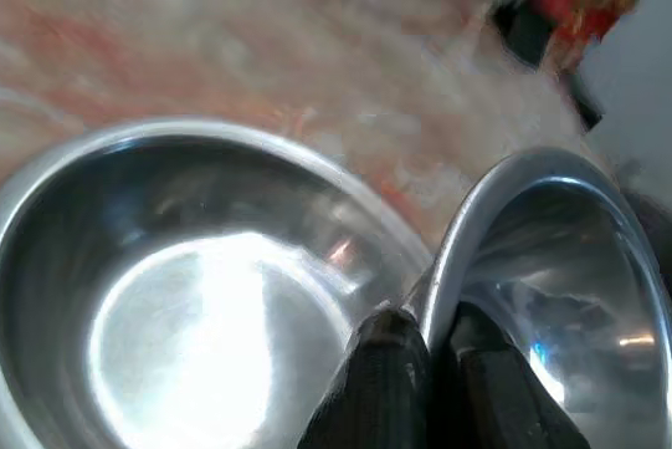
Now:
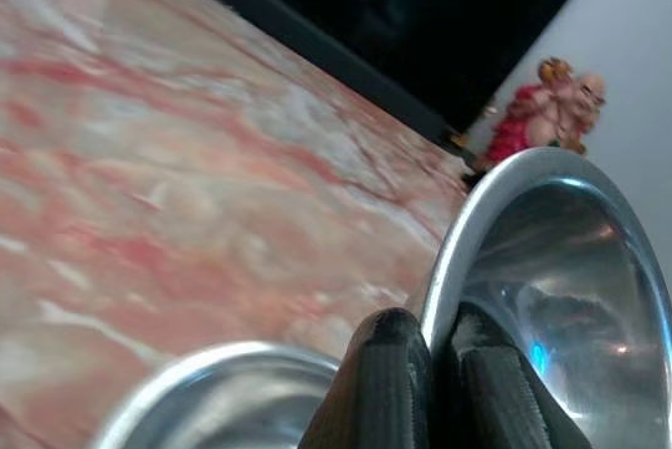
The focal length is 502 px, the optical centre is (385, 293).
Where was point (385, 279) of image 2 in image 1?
[388, 106]
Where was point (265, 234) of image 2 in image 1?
[246, 38]
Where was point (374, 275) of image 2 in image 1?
[375, 99]
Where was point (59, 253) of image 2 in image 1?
out of view
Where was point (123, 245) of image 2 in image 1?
[70, 26]
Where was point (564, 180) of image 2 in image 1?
on the gripper
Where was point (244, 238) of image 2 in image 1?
[220, 38]
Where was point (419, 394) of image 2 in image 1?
on the gripper
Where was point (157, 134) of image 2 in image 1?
out of view
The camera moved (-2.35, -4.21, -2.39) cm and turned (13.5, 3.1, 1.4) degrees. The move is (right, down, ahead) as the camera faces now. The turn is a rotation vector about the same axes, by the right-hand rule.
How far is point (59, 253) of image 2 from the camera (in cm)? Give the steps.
In image 1: out of view, so can't triangulate
Estimated depth: about 26.2 cm
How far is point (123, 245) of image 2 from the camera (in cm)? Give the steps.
In image 1: (70, 26)
Lens distortion: small
Corrected for the turn = (70, 26) rotated by (-13.5, -3.1, -1.4) degrees = (56, 164)
Shift in y = 164 - 245 = -81 px
Pixels from centre = 164 - 293 = -129 px
Depth = (focal length * move down - pixels from centre * move ahead) / shift = (502 * (-4.21) - (-129) * (-2.39)) / (-81) = (-2113.42 - 308.31) / (-81) = -2421.73 / (-81) = 29.9 cm
